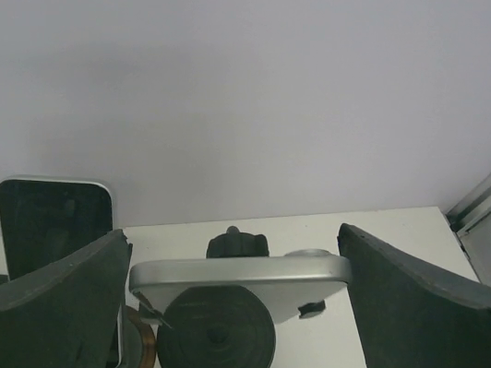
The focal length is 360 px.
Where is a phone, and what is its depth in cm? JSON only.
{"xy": [50, 216], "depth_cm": 21.8}
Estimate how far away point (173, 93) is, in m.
0.272
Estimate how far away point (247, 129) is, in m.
0.312
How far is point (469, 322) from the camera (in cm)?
6.7
